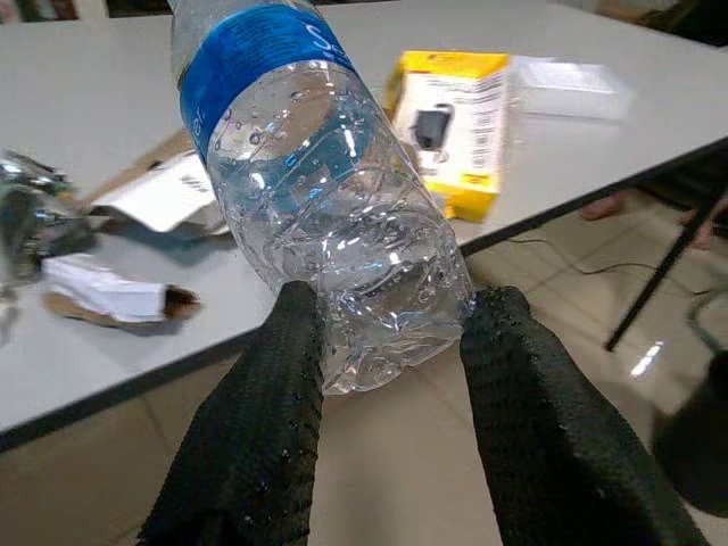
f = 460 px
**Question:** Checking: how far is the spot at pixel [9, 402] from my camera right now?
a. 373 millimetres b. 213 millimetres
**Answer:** b

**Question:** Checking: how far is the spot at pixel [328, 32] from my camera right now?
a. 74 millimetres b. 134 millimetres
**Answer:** b

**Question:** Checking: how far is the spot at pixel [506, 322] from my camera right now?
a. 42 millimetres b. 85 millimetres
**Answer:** b

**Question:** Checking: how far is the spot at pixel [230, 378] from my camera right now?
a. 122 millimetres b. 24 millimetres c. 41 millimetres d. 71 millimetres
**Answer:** d

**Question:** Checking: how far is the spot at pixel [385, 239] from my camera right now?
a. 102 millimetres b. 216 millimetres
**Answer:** a

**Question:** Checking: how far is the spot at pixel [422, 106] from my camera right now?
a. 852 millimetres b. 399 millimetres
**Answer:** b

